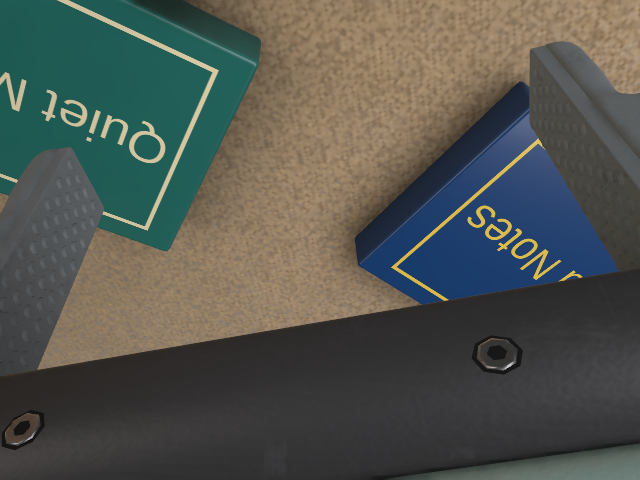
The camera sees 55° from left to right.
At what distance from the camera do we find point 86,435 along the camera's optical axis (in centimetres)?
6.3

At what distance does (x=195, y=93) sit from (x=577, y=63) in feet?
0.892

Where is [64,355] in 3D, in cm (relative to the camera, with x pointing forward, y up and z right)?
(56.1, -10.6, -23.5)

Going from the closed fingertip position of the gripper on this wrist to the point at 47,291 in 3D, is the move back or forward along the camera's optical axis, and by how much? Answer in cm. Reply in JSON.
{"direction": "back", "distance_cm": 2.2}

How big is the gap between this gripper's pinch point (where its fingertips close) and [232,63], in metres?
0.218

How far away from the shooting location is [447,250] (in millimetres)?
450

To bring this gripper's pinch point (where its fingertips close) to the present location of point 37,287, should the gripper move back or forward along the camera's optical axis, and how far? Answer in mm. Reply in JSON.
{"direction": "back", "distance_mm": 25}

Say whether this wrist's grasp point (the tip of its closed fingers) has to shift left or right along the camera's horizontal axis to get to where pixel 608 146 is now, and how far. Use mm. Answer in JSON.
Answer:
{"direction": "right", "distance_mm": 54}

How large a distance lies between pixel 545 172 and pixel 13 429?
39.6cm

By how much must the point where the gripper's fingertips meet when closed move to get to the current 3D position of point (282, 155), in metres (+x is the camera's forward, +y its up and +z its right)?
(0.285, 0.034, -0.022)

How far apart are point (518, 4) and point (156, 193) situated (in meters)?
0.259

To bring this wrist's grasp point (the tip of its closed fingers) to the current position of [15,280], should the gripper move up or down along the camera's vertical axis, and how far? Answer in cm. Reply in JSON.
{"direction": "down", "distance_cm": 3.4}

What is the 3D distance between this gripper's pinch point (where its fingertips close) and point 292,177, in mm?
298

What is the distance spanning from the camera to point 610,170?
103mm

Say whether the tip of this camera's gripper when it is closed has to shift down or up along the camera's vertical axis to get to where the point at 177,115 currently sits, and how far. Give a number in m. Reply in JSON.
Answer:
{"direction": "up", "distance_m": 0.050}

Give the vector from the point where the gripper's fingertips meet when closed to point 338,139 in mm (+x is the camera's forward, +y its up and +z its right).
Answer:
(278, 45, 18)

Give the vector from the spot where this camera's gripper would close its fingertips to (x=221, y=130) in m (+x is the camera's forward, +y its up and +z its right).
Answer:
(0.226, 0.042, -0.056)

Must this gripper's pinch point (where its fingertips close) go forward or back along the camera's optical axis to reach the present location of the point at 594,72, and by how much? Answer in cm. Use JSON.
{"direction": "back", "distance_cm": 2.8}

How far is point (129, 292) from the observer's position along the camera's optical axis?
1.686 ft

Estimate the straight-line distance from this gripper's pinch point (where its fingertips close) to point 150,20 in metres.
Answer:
0.224
